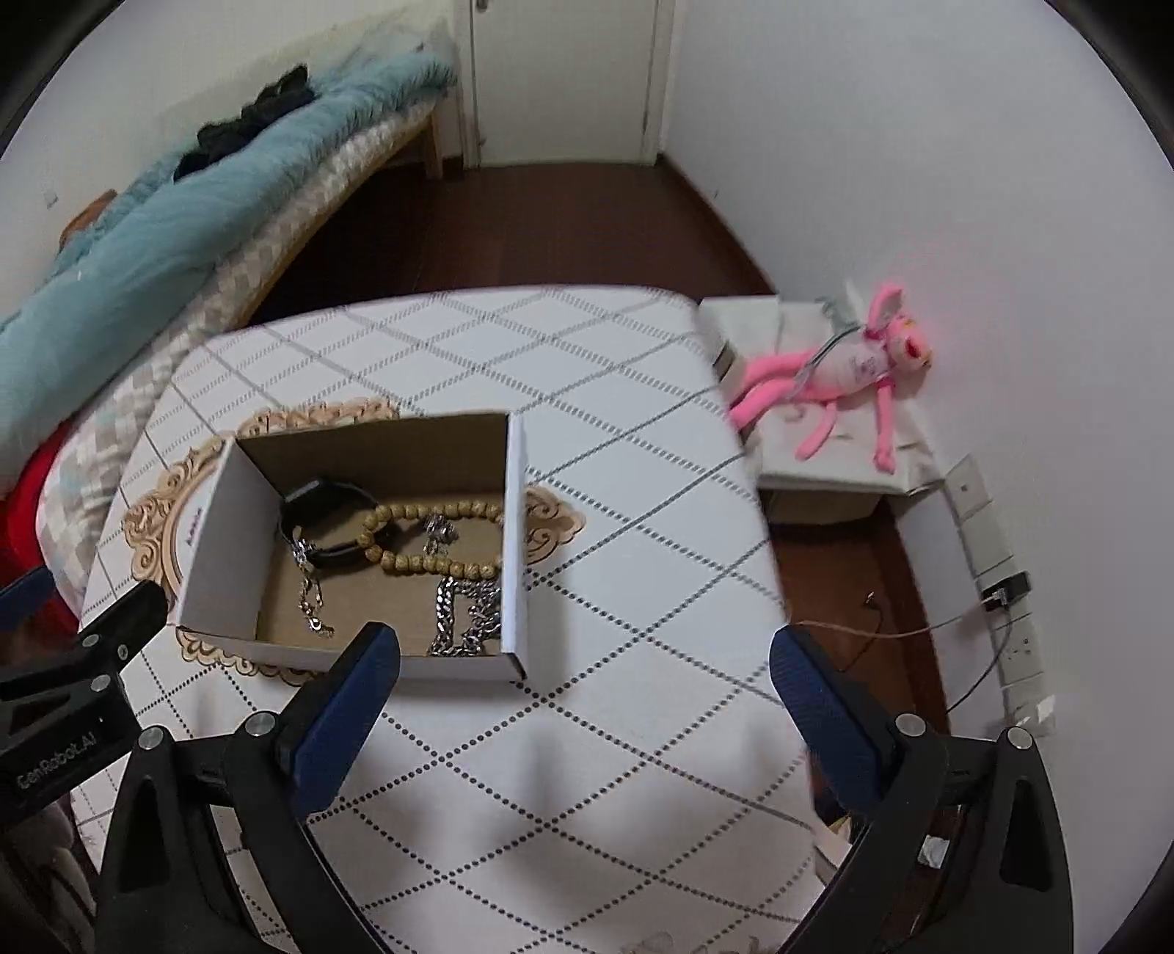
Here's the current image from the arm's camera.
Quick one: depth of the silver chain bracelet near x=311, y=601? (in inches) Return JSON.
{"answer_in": 9.1}
